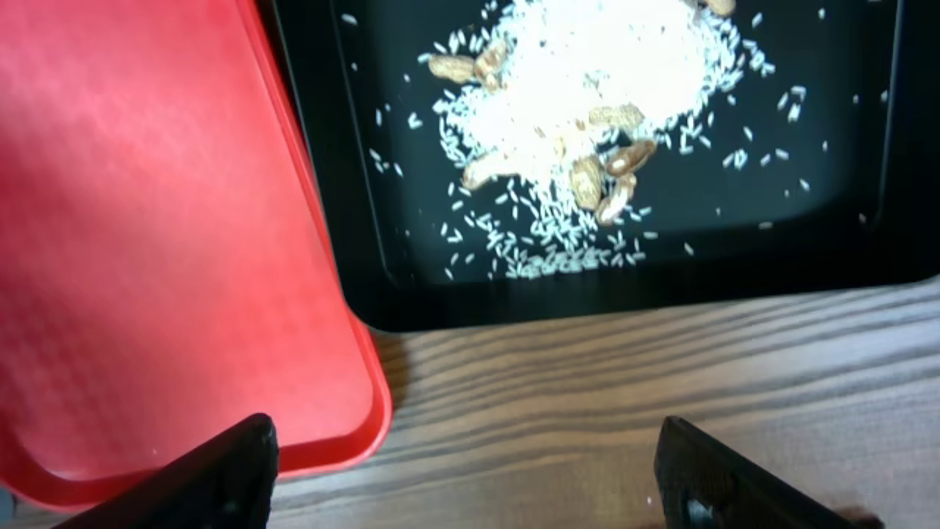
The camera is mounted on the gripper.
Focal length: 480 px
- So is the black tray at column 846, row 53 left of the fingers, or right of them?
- right
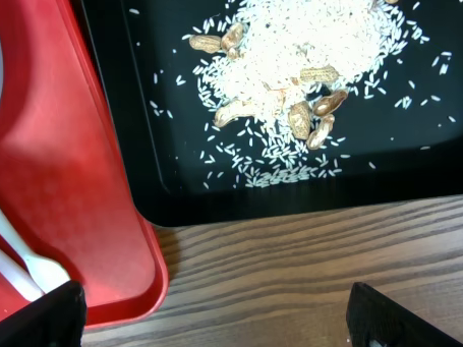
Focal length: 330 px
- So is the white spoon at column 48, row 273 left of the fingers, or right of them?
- left
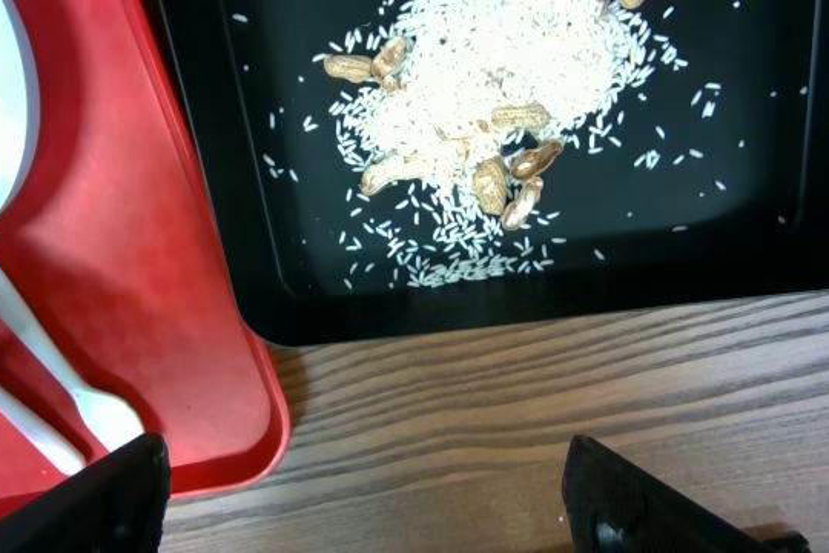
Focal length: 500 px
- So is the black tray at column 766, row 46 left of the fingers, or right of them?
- right
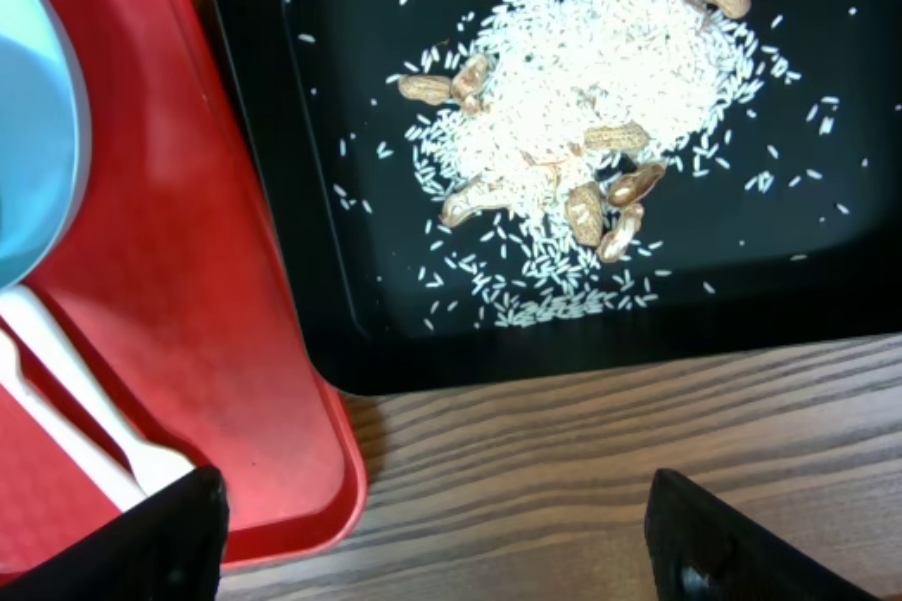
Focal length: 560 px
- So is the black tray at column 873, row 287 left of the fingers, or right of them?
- right
